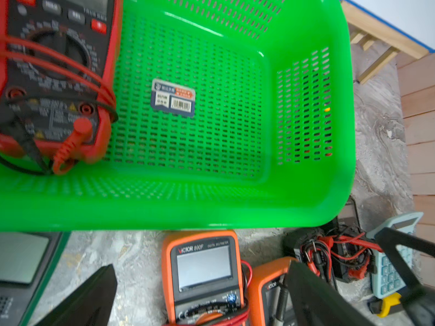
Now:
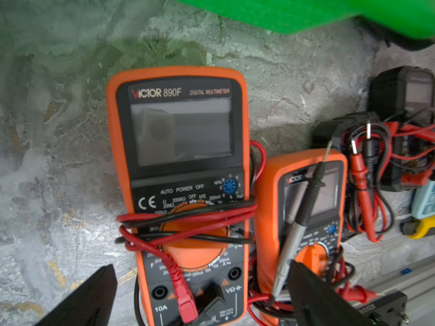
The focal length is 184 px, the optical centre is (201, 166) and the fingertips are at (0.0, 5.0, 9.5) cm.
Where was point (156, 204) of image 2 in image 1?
[188, 315]
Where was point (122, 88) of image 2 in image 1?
[173, 248]
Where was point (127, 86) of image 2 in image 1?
[176, 247]
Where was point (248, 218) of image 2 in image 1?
[244, 321]
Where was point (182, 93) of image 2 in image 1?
[203, 247]
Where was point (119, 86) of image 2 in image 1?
[172, 247]
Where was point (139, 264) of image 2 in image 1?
out of view
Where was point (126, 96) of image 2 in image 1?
[175, 252]
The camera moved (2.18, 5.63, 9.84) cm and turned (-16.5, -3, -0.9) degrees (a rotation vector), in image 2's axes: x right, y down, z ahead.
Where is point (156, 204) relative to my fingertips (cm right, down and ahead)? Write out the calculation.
Same point in image 1: (188, 315)
Lens distortion: small
Without the rotation = (188, 315) rotated by (16.5, 3, 0.9) degrees = (197, 242)
Disparity in x = 197 − 156 = 41 px
Pixels from centre = 197 − 201 = -4 px
Depth = (focal length × move right − pixels from centre × move ahead) ÷ disparity = (184 × 2.18 − (-4) × 9.84) ÷ 41 = (401.12 − (-39.36)) ÷ 41 = 440.48 ÷ 41 = 10.7 cm
Right of the camera ≈ -2.6 cm
Down from the camera ≈ 2.0 cm
From the fingertips = (right, down, depth) − fingertips = (-2.6, 2.0, 10.7) − (0.0, 5.0, 9.5) = (-2.6, -3.0, 1.2) cm
Would the fingertips close on that exact spot? no
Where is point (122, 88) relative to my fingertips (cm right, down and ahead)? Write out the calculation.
Same point in image 1: (173, 248)
Lens distortion: small, but non-square pixels can throw off triangulation
Estimated depth ≈ 9.4 cm
Right of the camera ≈ -4.0 cm
Down from the camera ≈ -3.8 cm
From the fingertips = (right, down, depth) − fingertips = (-4.0, -3.8, 9.4) − (0.0, 5.0, 9.5) = (-4.0, -8.8, -0.1) cm
Would the fingertips close on that exact spot? no
